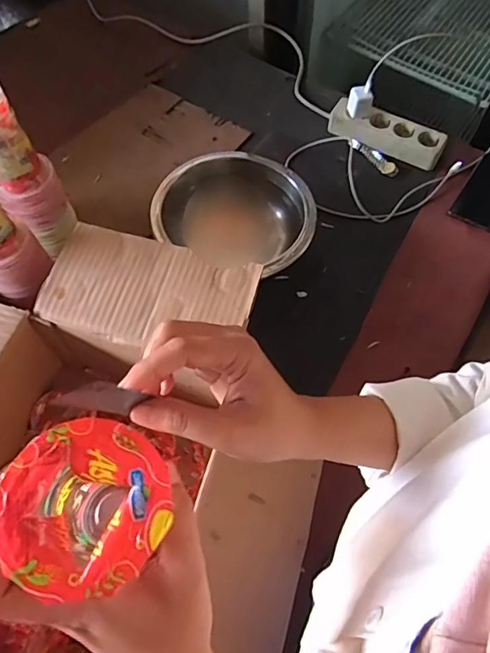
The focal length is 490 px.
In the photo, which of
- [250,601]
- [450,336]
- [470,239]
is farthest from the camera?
[470,239]

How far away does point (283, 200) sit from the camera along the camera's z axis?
0.736m

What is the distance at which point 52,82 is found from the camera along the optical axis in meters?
1.036

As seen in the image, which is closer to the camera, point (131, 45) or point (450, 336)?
point (450, 336)

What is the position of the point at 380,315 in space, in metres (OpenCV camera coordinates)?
(0.192, -0.017, 0.685)

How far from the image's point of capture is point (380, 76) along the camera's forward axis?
3.455ft

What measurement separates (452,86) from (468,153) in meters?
0.283

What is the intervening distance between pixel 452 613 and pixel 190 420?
14.4 cm

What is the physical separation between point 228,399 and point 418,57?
3.492 ft

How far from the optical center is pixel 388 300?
69.7 cm

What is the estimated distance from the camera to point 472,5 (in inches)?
44.27

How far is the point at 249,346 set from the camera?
0.890 feet

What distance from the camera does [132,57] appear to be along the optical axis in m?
0.988

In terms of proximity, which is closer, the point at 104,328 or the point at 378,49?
the point at 104,328

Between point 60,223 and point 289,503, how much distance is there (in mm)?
433

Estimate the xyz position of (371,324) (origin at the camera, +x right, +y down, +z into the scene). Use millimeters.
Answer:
(177, -4, 679)

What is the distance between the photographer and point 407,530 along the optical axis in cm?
29.1

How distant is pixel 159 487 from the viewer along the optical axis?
0.227 meters

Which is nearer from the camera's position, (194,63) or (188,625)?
(188,625)

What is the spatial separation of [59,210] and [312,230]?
0.339 m

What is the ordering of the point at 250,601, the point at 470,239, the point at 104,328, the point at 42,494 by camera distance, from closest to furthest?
1. the point at 42,494
2. the point at 250,601
3. the point at 104,328
4. the point at 470,239

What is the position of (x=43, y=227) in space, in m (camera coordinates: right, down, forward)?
(-0.251, -0.125, 0.615)
